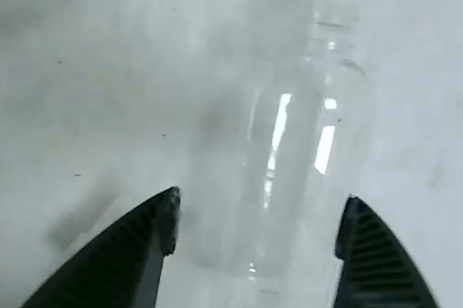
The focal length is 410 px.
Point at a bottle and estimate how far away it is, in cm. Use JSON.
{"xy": [310, 122], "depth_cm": 16.4}
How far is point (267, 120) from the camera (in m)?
0.16
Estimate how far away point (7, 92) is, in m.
0.16
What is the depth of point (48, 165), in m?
0.17
